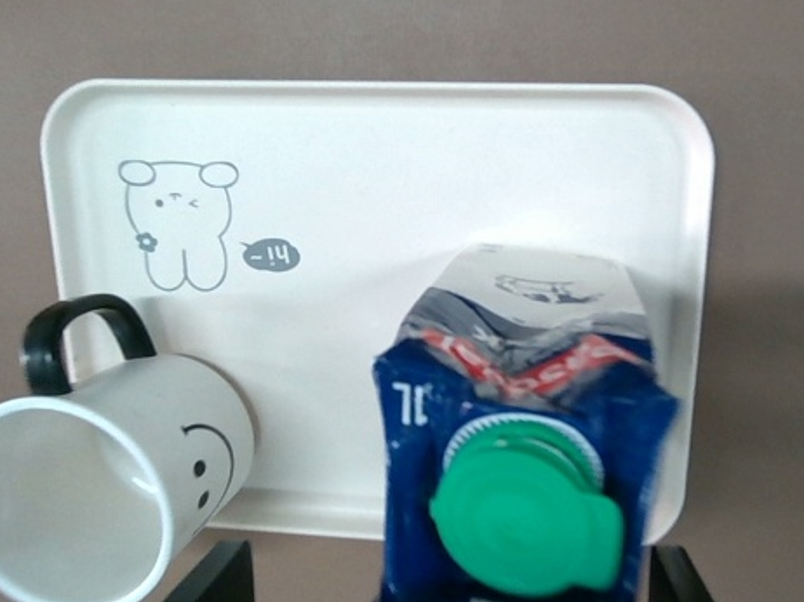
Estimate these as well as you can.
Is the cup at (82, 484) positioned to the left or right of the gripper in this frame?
Left.
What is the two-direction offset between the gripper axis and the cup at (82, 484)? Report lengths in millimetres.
Left: 185 mm, down: 36 mm.
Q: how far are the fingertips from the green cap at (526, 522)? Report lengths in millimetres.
46 mm.
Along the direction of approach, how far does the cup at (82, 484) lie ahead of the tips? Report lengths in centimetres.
14.9 cm.
